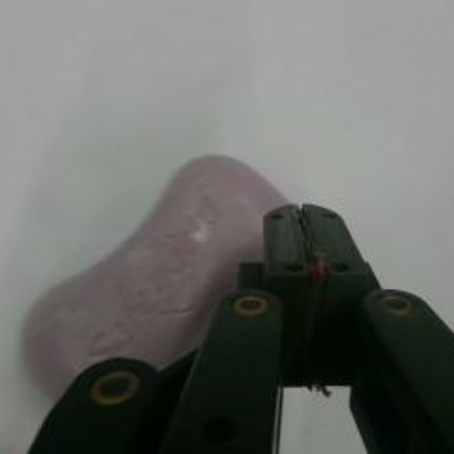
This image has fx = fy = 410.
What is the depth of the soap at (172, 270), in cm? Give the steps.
Physical size ≈ 10.8 cm
Edge pixels: (44, 389), (267, 184)
Size in pixels = √((267 - 44)² + (389 - 184)²) = 303 px
Depth = focal length · physical size / size in pixels = 410 · 10.8 / 303 = 14.6 cm
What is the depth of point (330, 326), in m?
0.08
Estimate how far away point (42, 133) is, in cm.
16.6
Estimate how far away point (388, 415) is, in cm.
6.7
